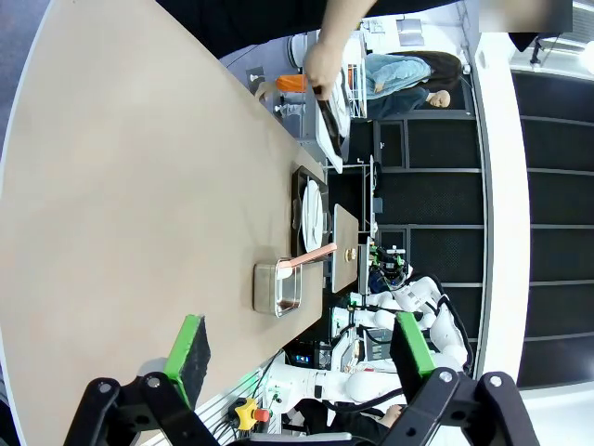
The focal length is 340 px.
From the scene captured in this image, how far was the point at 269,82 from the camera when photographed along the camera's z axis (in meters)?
2.996

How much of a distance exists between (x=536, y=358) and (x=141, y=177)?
16.974 feet

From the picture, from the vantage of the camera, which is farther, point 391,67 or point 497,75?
point 497,75

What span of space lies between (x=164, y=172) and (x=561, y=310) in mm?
5159

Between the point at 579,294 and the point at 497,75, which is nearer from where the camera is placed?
the point at 579,294

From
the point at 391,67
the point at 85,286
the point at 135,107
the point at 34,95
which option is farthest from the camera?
the point at 391,67

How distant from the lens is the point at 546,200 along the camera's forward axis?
3805mm

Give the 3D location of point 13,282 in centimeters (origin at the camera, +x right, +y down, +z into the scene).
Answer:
(-24.2, 4.6, 21.3)

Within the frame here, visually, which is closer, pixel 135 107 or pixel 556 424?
pixel 135 107

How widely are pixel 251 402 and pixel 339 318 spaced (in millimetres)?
1364

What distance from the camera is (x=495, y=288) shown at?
385.7 cm

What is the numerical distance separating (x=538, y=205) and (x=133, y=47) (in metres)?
5.000

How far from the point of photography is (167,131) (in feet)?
1.389

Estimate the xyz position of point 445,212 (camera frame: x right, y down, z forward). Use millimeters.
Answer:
(2112, -224, 4479)

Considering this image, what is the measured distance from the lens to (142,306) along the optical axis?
14.93 inches

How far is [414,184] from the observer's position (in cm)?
466.8

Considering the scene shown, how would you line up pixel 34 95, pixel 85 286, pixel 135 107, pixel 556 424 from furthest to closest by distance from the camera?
pixel 556 424 → pixel 135 107 → pixel 85 286 → pixel 34 95

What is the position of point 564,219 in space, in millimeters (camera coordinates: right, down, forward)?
(3791, -118, 3692)

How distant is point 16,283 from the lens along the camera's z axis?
8.48 inches

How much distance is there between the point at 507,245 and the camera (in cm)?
386.2

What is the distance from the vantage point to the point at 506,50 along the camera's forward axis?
3997 mm

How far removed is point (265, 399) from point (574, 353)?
4911mm

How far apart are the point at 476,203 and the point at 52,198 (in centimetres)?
493.9
